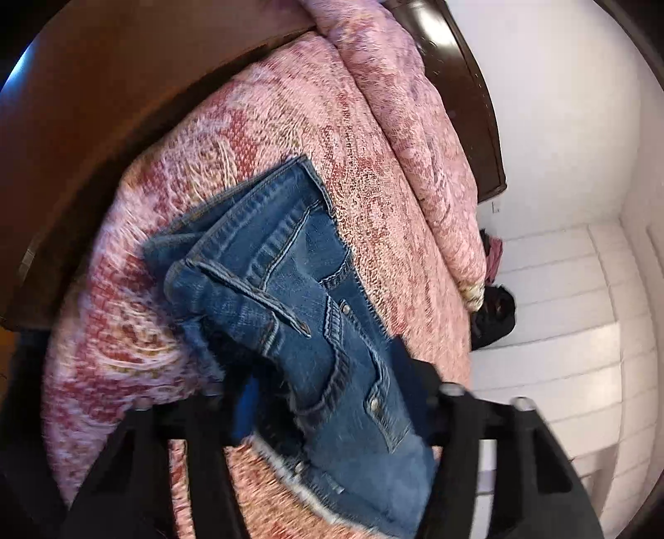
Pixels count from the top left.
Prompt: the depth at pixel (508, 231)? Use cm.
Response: 231.8 centimetres

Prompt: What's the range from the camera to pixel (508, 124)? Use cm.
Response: 129.2 centimetres

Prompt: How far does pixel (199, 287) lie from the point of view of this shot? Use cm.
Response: 8.3 centimetres

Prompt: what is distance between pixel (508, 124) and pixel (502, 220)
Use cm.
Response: 115.5 centimetres

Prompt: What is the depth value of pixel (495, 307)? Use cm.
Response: 201.8 centimetres

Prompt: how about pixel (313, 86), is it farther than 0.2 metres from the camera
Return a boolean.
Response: True

